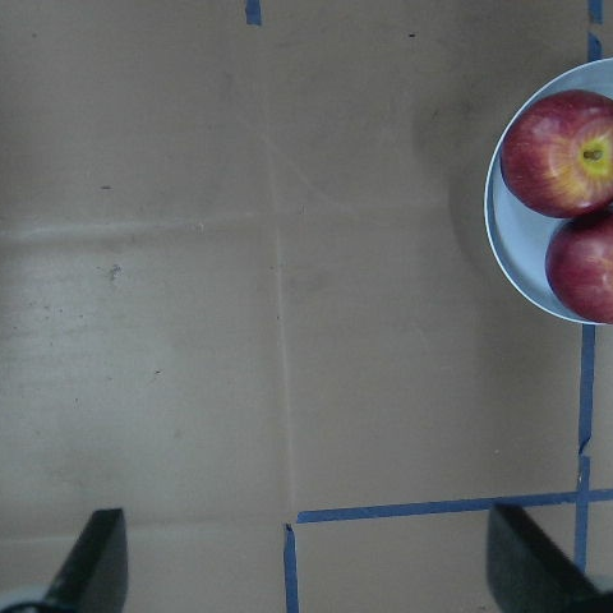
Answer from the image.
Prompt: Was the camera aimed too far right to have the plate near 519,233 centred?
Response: no

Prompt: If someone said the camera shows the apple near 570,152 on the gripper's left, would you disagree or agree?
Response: disagree

